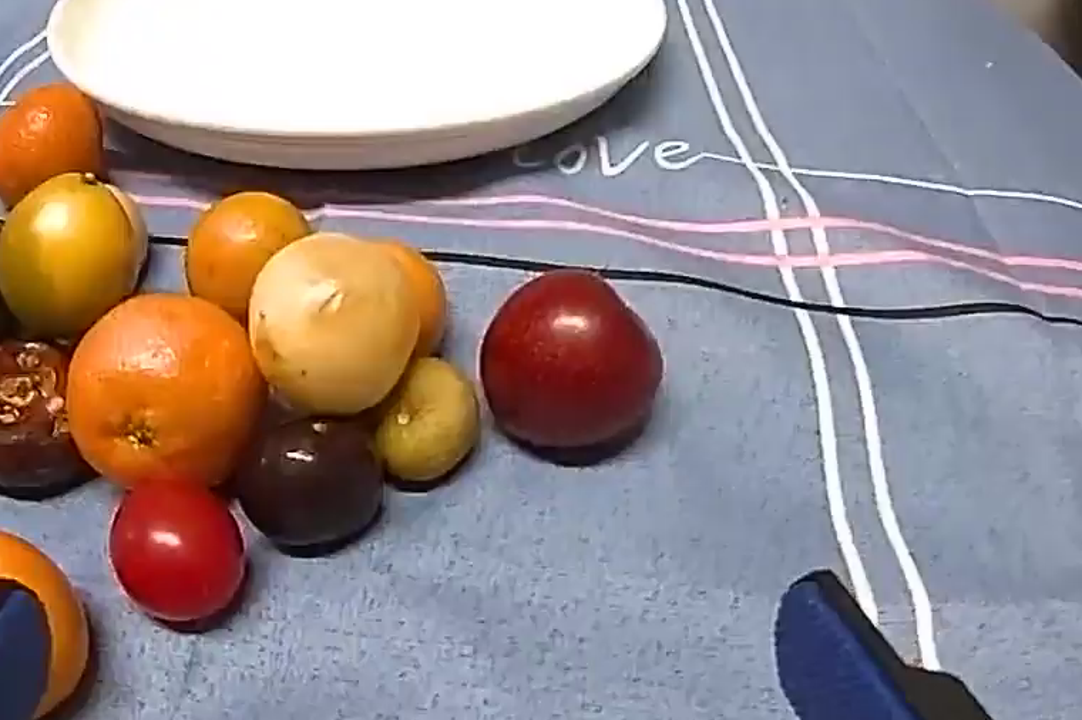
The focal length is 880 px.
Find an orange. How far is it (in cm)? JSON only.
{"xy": [161, 390], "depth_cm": 17.6}
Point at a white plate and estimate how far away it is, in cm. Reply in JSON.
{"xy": [312, 32], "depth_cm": 36.9}
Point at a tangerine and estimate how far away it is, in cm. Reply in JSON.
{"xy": [51, 127], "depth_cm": 26.6}
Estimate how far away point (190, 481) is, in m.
0.18
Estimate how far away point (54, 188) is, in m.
0.21
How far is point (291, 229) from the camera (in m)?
0.23
